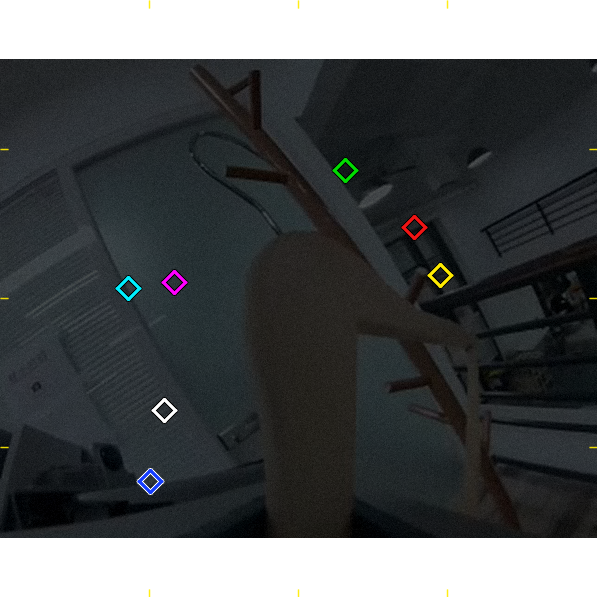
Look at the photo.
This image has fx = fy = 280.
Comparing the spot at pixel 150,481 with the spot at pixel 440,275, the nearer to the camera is the spot at pixel 150,481.
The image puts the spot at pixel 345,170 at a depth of 494.3 cm.
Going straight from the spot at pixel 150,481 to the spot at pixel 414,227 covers 688.8 cm.
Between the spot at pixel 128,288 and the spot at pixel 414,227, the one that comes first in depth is the spot at pixel 128,288.
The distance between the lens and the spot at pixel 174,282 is 106.7 cm.
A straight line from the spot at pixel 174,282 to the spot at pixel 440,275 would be 660.4 cm long.
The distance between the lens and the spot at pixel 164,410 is 91.0 cm.
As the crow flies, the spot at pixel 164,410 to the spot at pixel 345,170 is 503.4 cm.
